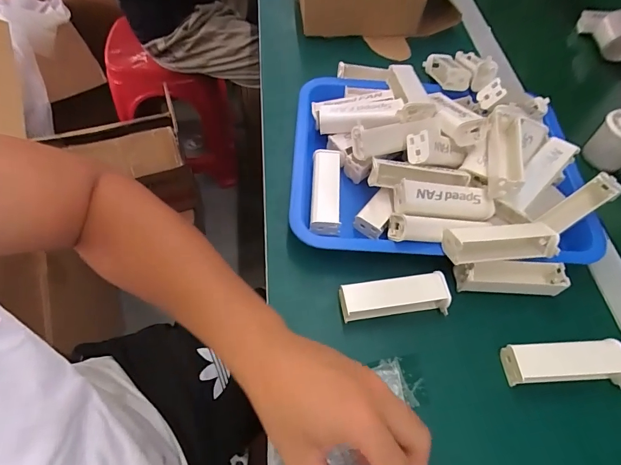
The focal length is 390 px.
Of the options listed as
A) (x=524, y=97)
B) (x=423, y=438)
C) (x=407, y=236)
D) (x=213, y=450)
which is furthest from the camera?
(x=213, y=450)

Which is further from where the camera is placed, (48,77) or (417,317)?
(48,77)

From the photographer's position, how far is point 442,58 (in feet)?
1.873

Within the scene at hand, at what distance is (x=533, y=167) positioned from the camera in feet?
1.360

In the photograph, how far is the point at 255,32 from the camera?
916 millimetres

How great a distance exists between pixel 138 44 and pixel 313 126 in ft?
2.308

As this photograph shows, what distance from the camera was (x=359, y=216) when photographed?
41.9 centimetres

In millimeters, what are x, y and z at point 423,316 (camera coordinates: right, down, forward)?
(113, 83, 391)

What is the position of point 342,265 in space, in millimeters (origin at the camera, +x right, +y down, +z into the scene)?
(35, 35, 422)

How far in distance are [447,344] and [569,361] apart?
10.3cm

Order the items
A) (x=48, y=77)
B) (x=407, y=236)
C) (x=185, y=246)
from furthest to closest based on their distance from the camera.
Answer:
(x=48, y=77), (x=407, y=236), (x=185, y=246)

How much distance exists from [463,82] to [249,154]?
2.841 feet

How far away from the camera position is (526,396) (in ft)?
1.185

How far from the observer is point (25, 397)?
220 millimetres

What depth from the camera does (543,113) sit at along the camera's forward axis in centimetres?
50.4

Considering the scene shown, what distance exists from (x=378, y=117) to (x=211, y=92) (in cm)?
73.1

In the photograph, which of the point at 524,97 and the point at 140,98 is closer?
the point at 524,97

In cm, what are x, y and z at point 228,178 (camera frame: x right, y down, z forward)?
(-28.5, -18.6, 135.3)

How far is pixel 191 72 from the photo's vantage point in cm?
99.0

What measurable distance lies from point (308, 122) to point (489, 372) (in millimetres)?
345

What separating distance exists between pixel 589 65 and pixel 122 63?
102.1 centimetres

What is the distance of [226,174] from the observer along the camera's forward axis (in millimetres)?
1340

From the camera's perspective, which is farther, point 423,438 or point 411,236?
point 411,236
